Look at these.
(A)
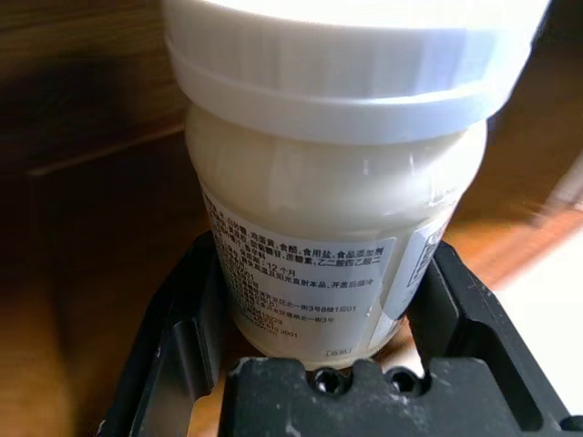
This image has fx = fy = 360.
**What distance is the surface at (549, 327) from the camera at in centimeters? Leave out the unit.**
10.1

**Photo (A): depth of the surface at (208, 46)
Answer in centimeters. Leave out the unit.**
5.3

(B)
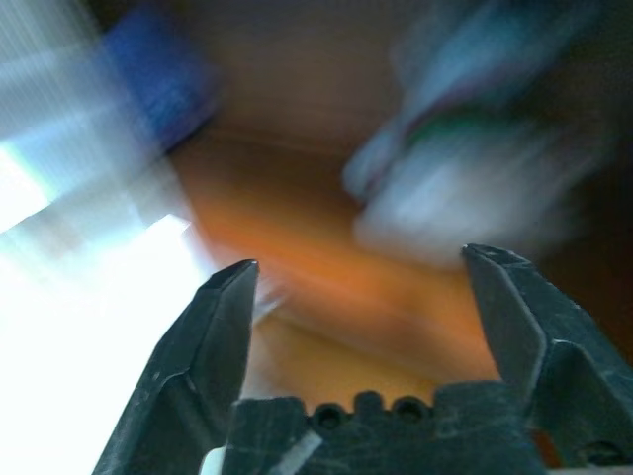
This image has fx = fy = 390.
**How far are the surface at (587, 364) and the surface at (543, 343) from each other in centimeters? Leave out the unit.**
0.7

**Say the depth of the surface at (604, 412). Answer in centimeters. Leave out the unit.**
6.0

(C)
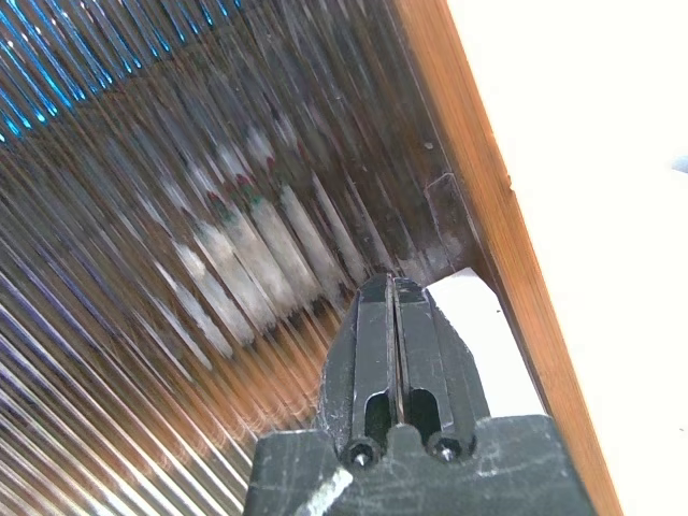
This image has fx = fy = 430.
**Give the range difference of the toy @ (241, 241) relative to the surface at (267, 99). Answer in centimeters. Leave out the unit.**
2.2

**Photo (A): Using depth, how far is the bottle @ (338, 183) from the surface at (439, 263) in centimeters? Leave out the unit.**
4.0

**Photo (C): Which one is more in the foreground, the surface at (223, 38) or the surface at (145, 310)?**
surface at (223, 38)

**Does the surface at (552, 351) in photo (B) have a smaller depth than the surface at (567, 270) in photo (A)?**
yes

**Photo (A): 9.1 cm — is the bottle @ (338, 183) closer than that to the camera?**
yes

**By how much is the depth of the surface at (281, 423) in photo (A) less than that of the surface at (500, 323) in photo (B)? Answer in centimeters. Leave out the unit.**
3.1

